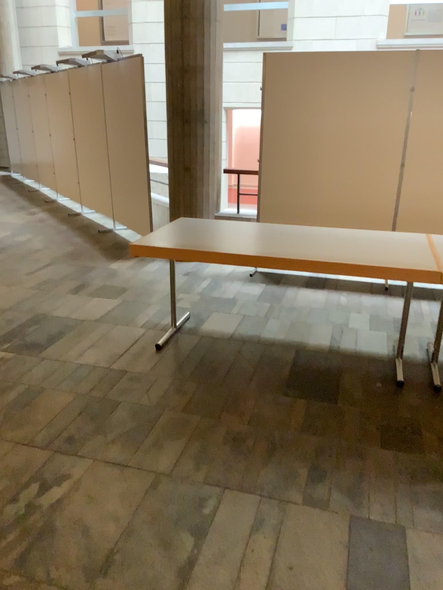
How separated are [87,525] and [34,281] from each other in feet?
9.69

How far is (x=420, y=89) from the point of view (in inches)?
156

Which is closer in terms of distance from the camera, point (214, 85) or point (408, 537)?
point (408, 537)

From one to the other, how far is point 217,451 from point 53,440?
78cm

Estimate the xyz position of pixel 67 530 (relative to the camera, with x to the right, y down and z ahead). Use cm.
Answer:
(-58, 89, 185)

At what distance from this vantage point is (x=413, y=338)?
3.42 metres

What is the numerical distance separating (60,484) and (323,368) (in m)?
1.64

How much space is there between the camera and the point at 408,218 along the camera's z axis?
4.29 meters

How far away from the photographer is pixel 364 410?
103 inches

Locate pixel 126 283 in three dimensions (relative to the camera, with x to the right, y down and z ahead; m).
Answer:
(-0.86, -0.09, 4.43)

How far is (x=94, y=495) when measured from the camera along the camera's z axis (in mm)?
2014

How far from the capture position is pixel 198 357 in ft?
10.4

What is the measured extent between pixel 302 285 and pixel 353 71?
5.98ft

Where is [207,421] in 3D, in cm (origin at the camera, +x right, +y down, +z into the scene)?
(-8, 65, 250)

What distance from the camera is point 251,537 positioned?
1826 mm

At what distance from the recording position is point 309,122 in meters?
4.26

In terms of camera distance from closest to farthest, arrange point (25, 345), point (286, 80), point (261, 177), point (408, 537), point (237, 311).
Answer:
point (408, 537)
point (25, 345)
point (237, 311)
point (286, 80)
point (261, 177)

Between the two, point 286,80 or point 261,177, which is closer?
point 286,80

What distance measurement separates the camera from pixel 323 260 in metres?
2.62

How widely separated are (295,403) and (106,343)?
53.7 inches

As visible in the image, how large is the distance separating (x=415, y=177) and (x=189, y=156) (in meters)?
2.06

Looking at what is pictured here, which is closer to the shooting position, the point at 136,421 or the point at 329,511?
the point at 329,511

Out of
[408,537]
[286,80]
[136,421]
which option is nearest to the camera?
[408,537]
